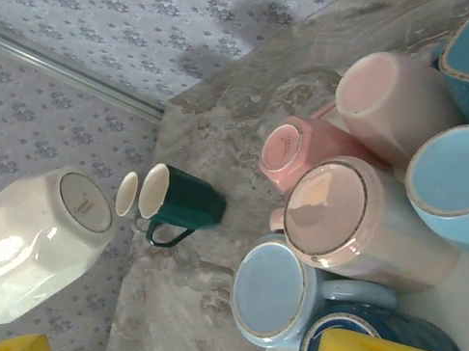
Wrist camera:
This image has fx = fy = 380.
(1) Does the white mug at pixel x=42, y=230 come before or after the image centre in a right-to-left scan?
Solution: after
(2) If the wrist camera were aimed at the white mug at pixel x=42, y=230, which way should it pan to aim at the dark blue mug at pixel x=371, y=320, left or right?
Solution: right
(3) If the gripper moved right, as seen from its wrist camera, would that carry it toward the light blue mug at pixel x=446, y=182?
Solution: yes
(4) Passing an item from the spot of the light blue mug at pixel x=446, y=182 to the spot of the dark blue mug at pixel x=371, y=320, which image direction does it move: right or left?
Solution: left
